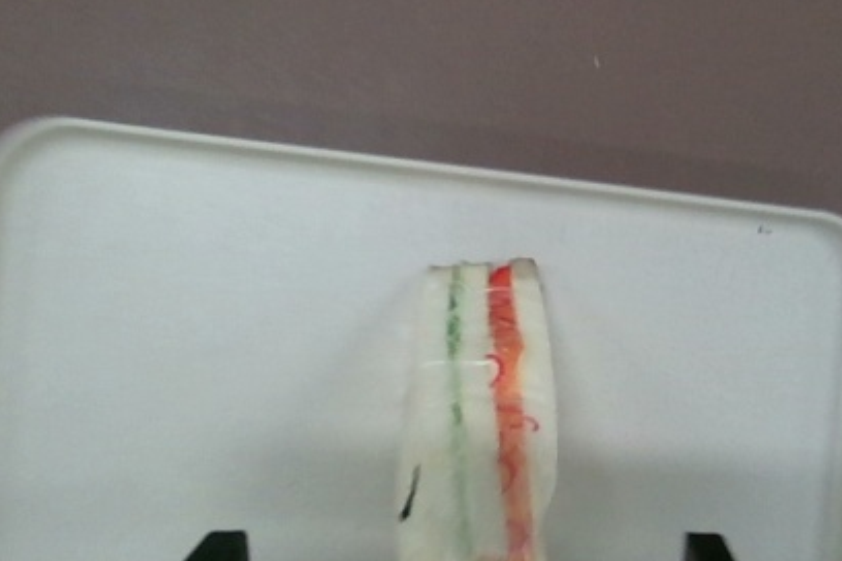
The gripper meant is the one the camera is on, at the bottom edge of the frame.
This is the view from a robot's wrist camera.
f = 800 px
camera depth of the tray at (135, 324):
32.4 centimeters.
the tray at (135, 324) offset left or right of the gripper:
14.8 centimeters left.
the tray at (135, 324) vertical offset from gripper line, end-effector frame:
1.3 centimeters up.
